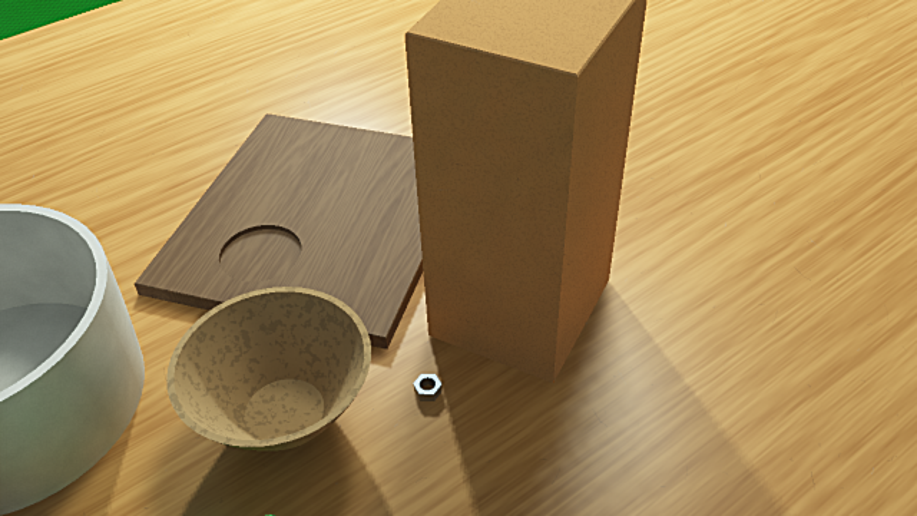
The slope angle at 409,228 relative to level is 0 deg.
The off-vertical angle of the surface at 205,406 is 31 deg.
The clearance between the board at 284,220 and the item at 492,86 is 1.9 cm.
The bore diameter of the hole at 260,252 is 5.0 cm.
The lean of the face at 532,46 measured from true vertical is 90 deg.
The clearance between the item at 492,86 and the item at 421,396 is 2.6 cm.
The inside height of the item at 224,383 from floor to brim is 4.1 cm.
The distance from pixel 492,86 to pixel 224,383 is 20.9 cm.
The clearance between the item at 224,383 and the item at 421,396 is 3.6 cm.
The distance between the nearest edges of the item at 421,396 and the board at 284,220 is 3.0 cm.
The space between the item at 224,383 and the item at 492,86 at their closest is 4.2 cm.
